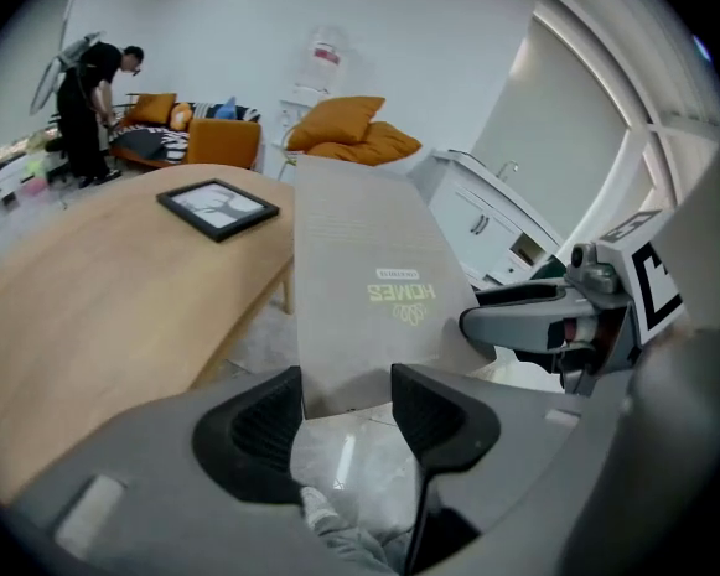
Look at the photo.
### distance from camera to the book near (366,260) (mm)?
I'd estimate 123 millimeters.

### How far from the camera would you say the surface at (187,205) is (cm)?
It's 23.1 centimeters away.

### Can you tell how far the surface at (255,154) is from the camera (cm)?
Estimated at 117.8 centimeters.

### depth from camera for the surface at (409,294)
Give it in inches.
The surface at (409,294) sits about 4.9 inches away.

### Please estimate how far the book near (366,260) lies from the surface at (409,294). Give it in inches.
Estimated: 1.4 inches.

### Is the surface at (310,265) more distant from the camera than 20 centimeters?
no

